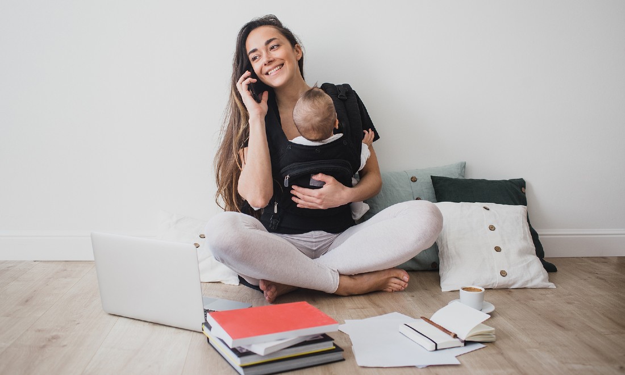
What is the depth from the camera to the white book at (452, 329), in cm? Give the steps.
Edge pixels: (399, 331), (490, 317)
Real span parallel to the image plane ≈ 25.9 cm
Apparent span = √((490 - 399)² + (331 - 317)²) = 92 px
Focal length ≈ 490 px
Depth = focal length · real span / apparent span = 490 · 25.9 / 92 = 137.9 cm
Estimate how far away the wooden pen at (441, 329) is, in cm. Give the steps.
Edge pixels: (420, 316), (458, 338)
Real span parallel to the image plane ≈ 12.2 cm
Apparent span = √((458 - 420)² + (338 - 316)²) = 44 px
Depth = focal length · real span / apparent span = 490 · 12.2 / 44 = 135.9 cm
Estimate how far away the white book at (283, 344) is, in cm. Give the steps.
Edge pixels: (238, 350), (321, 335)
Real span parallel to the image plane ≈ 20.4 cm
Apparent span = √((321 - 238)² + (350 - 335)²) = 84 px
Depth = focal length · real span / apparent span = 490 · 20.4 / 84 = 119.0 cm
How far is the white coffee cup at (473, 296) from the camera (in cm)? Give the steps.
Edge pixels: (459, 298), (484, 298)
Real span parallel to the image plane ≈ 8.0 cm
Apparent span = 484 - 459 = 25 px
Depth = focal length · real span / apparent span = 490 · 8.0 / 25 = 156.8 cm
